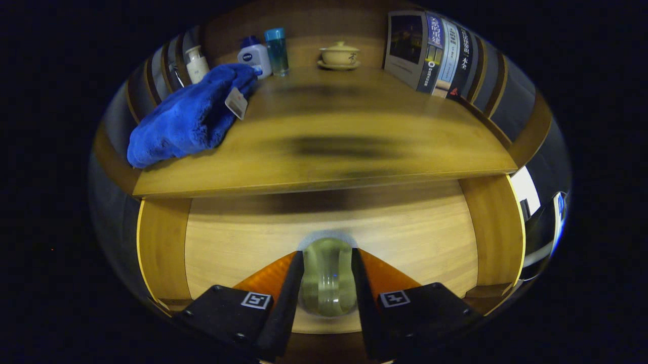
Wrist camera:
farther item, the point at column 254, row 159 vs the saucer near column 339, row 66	The saucer near column 339, row 66
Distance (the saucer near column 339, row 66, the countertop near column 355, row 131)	239 mm
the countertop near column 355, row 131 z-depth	124 mm
